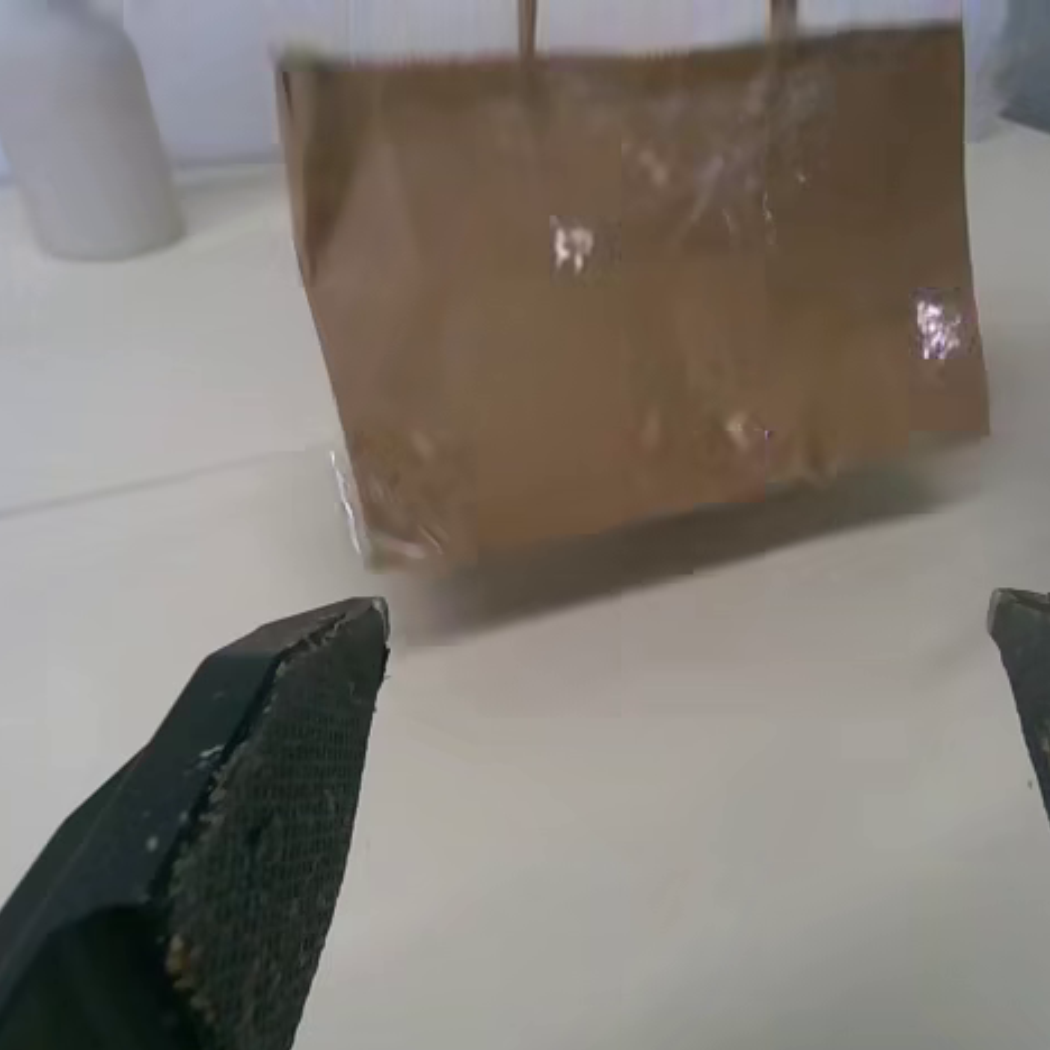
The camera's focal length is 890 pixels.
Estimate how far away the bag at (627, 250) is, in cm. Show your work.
Actual size ≈ 20.6 cm
Endpoints: (316, 320), (960, 177)
Size in pixels = sqrt((960 - 316)^2 + (320 - 177)^2) = 660 px
Depth = focal length * actual size / size in pixels = 890 * 20.6 / 660 = 27.8 cm
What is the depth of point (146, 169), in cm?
48.5
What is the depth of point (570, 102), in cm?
24.4
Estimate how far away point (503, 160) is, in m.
0.24
